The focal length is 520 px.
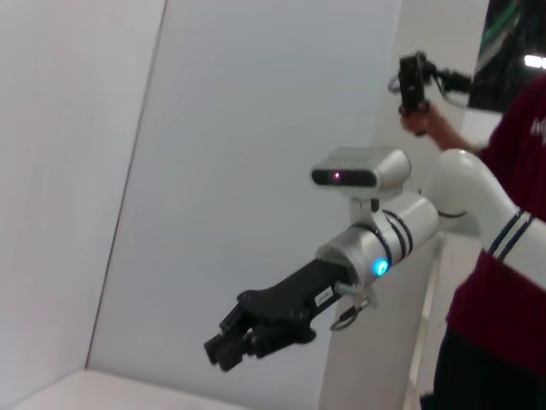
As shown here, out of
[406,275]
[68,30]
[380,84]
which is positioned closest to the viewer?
[68,30]

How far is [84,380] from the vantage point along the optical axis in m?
0.786

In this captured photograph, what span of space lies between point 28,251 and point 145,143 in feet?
0.929

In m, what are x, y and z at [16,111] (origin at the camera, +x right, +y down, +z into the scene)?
(-0.265, -0.101, 0.556)

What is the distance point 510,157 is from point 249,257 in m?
0.635

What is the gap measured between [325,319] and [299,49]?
0.428m

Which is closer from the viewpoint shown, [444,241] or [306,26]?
[306,26]

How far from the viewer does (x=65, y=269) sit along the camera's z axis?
0.716 meters

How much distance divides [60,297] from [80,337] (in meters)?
0.108

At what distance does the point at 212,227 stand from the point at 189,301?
123 millimetres

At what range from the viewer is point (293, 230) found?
834mm

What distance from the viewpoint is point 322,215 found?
0.832 meters

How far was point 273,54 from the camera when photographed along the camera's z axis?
2.717ft

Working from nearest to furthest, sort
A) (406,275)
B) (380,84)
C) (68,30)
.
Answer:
(68,30) < (380,84) < (406,275)

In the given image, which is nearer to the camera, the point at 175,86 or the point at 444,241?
the point at 175,86

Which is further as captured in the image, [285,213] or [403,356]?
[403,356]

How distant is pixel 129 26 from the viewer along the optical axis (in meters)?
0.761

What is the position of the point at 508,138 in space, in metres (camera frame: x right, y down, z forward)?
(0.512, -0.145, 1.112)

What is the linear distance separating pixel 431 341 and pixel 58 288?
1.355 m

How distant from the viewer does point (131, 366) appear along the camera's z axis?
0.833m

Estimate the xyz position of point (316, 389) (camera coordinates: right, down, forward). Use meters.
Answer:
(0.076, 0.286, 0.817)

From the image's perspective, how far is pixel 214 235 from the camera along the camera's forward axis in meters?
0.838

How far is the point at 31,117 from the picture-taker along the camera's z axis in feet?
1.917
